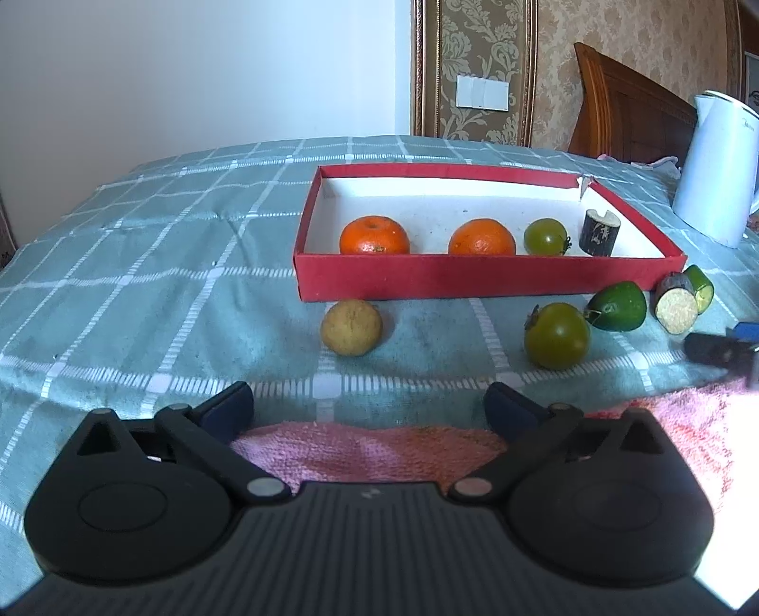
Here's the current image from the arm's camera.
If we moved the small green tomato at (546, 236) instead of the camera, which way sideways would it need to go to be horizontally centred in the photo?
Answer: Left.
Which direction, right or left, would a robot push the yellowish round fruit at (351, 327) to get it to the dark cane stub at (599, 233)?
Answer: Right.
Horizontal centring check: should the green cut fruit at (619, 306) move left or right, with the camera held still?
Answer: Left.
In this wrist-camera image, is the red box at (475, 280) closer to the camera than the pink towel at (370, 450) or farther from it?
Answer: Farther.
For a robot that picked up the green cut fruit at (619, 306), which way would it carry it to reach the red box at (475, 280), left or right in the frame?
Answer: Left.
